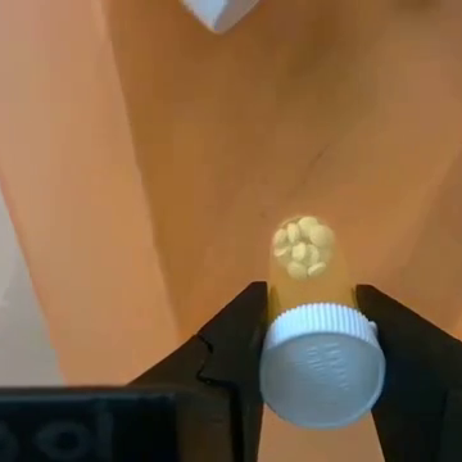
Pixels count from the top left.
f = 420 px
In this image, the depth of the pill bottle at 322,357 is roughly 8 cm.
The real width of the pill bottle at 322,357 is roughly 2 cm.
